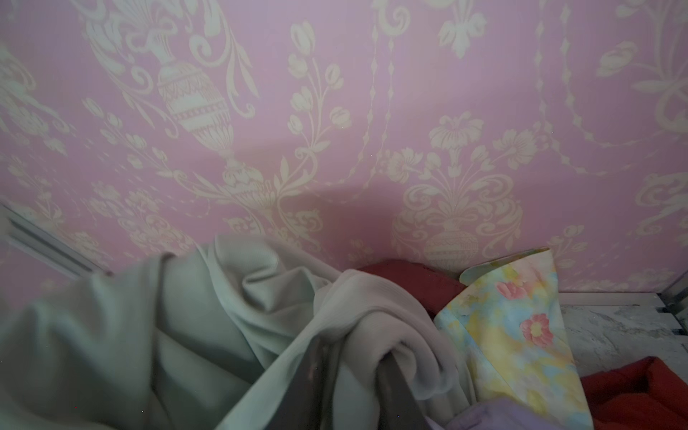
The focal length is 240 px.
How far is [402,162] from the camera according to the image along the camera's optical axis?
287 millimetres

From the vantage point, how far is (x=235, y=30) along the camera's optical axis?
222 millimetres

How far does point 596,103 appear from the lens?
217 mm

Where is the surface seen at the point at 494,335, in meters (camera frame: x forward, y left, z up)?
(0.299, -0.184, -0.146)

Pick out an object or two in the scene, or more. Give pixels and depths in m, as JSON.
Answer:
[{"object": "floral cloth", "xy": [513, 327], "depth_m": 0.309}]

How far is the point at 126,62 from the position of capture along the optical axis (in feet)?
0.85

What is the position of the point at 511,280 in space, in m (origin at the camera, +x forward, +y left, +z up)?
(0.334, -0.229, -0.092)

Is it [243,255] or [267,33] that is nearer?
[243,255]

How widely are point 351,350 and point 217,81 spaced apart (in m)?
0.28

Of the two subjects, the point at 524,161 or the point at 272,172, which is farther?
the point at 272,172

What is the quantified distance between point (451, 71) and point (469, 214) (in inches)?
7.04

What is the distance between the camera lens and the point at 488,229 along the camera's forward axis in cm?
33.9

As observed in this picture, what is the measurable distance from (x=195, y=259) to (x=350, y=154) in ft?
0.64

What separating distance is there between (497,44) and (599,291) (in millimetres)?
423

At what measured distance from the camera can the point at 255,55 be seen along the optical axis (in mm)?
233

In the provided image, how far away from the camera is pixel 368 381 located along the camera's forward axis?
0.251 ft

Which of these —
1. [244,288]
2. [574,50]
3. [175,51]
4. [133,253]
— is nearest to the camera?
[244,288]

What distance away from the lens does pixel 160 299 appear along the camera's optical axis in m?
0.14
